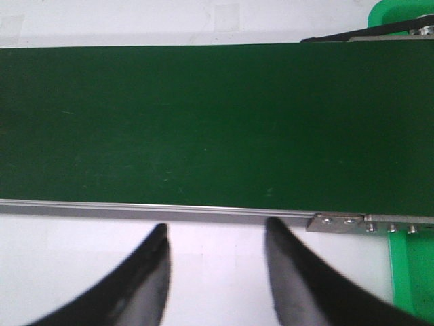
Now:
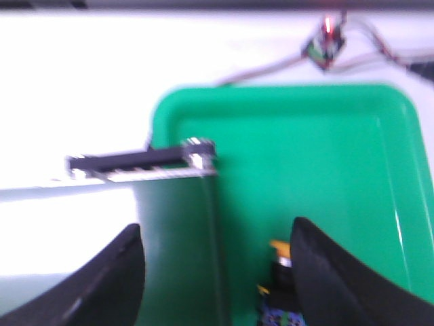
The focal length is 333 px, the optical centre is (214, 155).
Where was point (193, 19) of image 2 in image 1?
out of view
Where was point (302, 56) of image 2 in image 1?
out of view
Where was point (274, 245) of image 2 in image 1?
out of view
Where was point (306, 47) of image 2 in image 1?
out of view
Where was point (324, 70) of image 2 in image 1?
out of view
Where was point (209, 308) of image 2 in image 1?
out of view
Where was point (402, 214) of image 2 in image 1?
out of view
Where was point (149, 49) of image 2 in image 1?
out of view
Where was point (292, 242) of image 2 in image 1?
on the gripper
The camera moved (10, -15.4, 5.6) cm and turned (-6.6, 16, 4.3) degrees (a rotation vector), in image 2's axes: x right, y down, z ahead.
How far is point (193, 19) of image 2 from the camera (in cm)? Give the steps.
Same point in image 1: out of view, so can't triangulate
Estimated depth: about 35.8 cm
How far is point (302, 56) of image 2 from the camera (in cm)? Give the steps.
Same point in image 1: out of view, so can't triangulate
Estimated depth: about 35.9 cm
